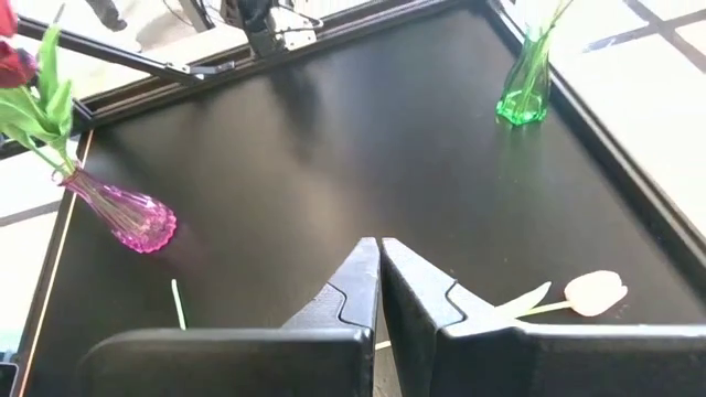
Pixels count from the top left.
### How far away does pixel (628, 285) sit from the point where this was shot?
33.8cm

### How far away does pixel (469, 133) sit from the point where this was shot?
46.3cm

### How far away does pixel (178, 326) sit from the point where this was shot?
41.3cm

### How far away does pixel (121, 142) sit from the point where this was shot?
60.7cm

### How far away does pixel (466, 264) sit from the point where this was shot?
38.0cm

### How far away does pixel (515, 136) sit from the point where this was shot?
44.7cm

